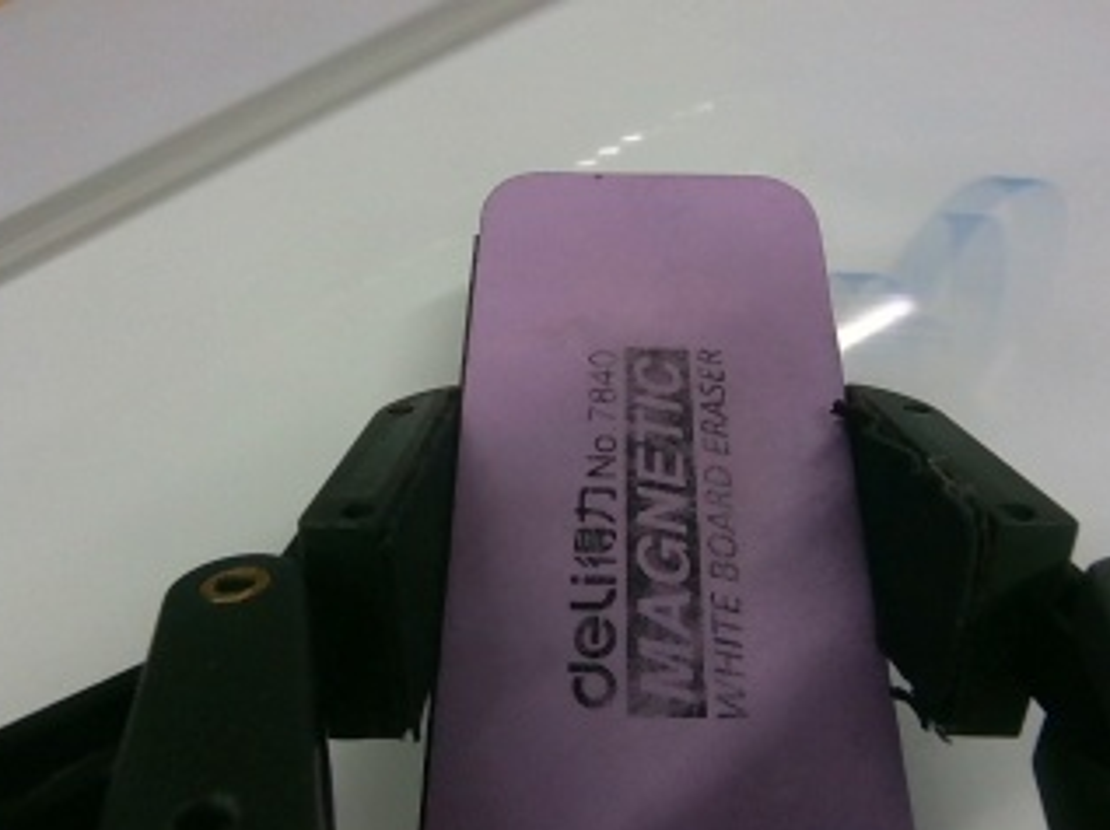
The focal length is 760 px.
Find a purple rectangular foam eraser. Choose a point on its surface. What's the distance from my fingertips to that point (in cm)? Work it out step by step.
Where the fingertips would meet: pixel (642, 471), depth ≈ 11.4 cm
Purple rectangular foam eraser: pixel (663, 705), depth ≈ 7.6 cm
Forward = object depth − fingertip depth = 7.6 − 11.4 = -3.8 cm
Right of the fingertips ≈ -0.1 cm
Down from the fingertips ≈ 2.1 cm
Total distance = √(forward² + right² + down²) = √((-3.8)² + (-0.1)² + 2.1²) = 4.3 cm
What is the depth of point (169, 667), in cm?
5.5
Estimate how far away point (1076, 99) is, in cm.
15.3
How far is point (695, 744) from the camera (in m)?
0.075
